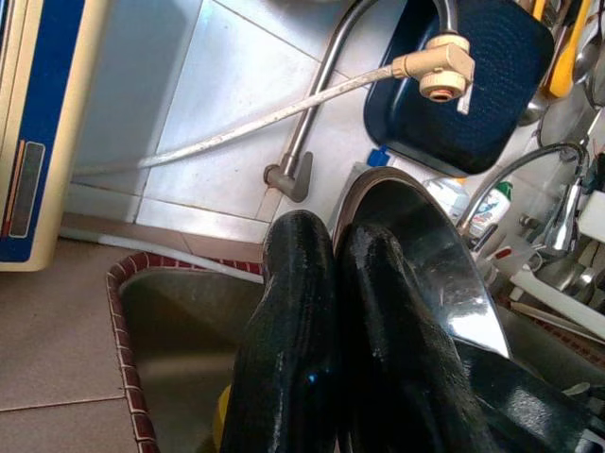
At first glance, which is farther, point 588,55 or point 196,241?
point 588,55

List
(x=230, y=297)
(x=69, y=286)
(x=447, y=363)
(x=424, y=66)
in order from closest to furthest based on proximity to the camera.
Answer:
(x=447, y=363)
(x=69, y=286)
(x=424, y=66)
(x=230, y=297)

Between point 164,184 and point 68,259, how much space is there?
5.74 inches

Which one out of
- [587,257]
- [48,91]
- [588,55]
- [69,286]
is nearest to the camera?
[48,91]

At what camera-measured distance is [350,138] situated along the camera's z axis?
0.575m

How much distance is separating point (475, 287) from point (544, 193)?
2.828ft

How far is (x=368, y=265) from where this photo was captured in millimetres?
75

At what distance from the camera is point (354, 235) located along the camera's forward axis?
90mm

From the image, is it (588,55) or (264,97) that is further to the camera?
(588,55)

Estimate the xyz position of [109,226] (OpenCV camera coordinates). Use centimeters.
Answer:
(-21.1, 0.1, 40.7)

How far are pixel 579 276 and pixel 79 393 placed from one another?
2.919ft

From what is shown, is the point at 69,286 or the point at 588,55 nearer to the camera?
the point at 69,286

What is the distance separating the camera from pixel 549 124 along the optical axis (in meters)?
0.784

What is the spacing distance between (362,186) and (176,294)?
0.324 meters

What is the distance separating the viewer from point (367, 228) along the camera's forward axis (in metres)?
0.091

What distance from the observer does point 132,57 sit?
0.376 meters

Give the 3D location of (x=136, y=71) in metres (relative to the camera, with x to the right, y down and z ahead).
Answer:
(-0.171, -0.157, 0.383)

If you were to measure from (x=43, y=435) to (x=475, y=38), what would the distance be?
0.589 m

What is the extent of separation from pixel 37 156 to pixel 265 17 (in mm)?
308

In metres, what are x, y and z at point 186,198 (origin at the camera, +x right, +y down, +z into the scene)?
(-0.145, -0.034, 0.465)

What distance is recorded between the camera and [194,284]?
0.424 m

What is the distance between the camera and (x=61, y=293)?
0.934 feet

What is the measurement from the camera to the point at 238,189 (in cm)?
50.1
